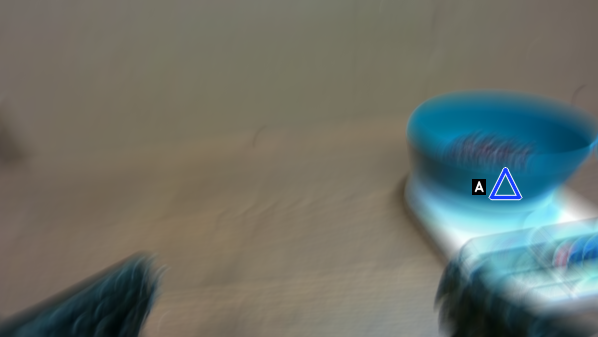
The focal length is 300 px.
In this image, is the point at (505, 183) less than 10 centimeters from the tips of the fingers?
No.
